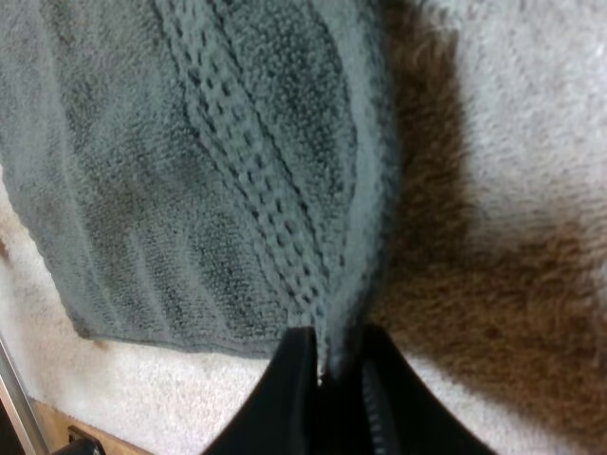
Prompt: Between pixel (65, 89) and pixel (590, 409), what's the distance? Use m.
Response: 0.185

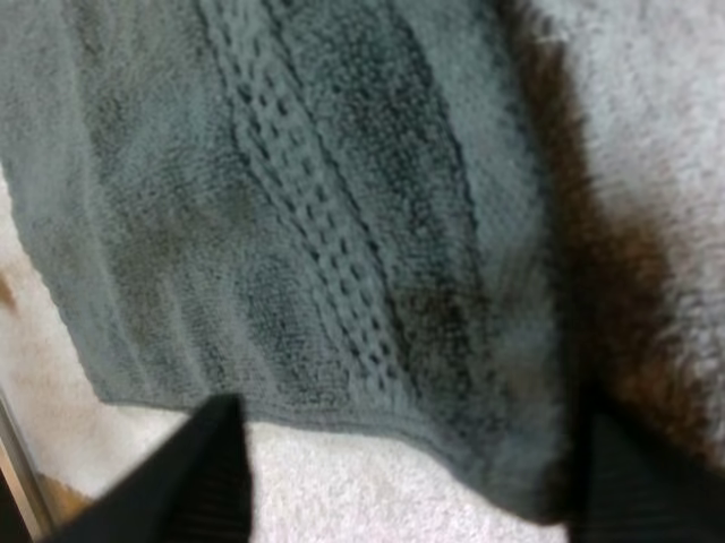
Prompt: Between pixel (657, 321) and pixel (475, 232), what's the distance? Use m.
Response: 0.031

